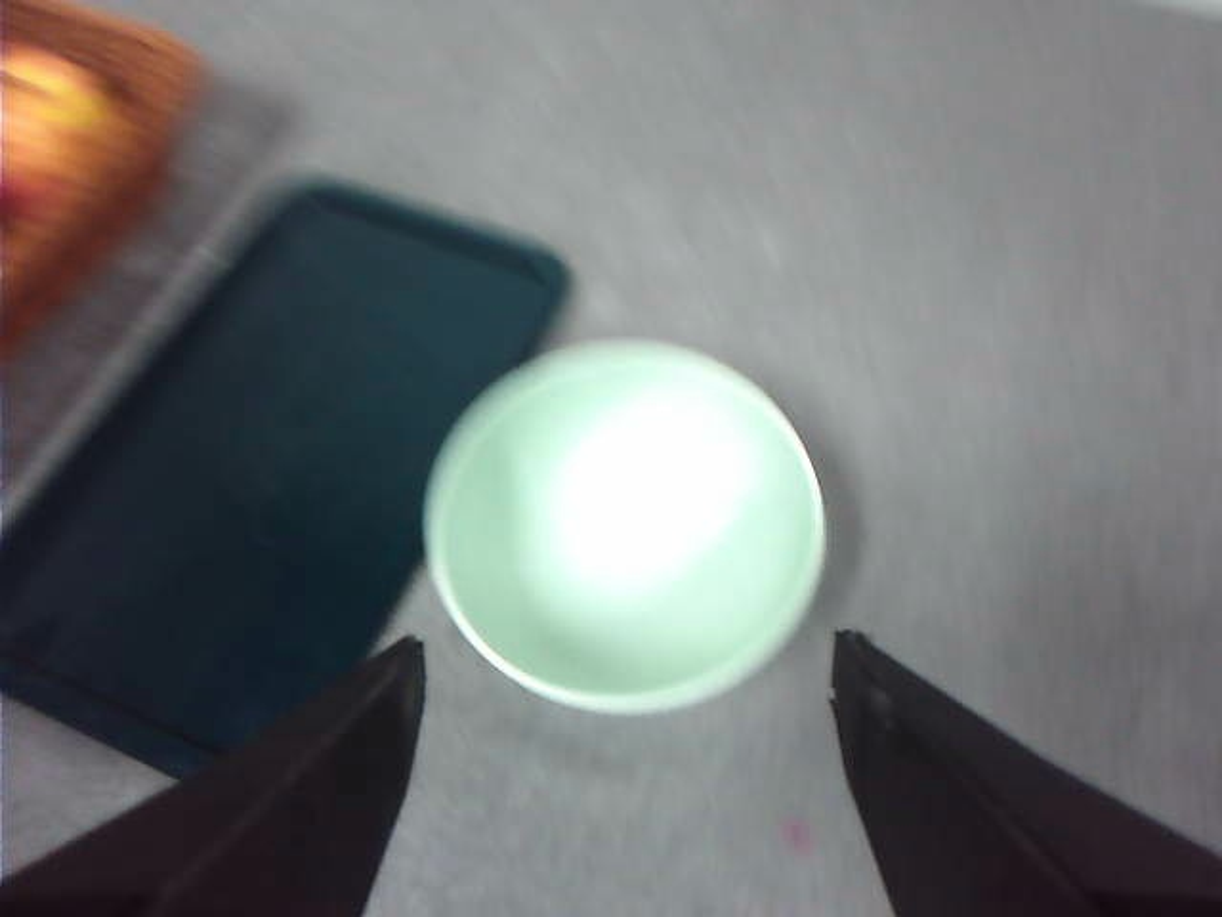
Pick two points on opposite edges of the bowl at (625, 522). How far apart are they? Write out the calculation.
Real size ≈ 14.1 cm
Edge pixels: (424, 527), (825, 527)
Size in the image = 825 - 424 = 401 px
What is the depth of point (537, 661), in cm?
30.1
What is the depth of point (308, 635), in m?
0.336
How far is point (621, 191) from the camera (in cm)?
44.1
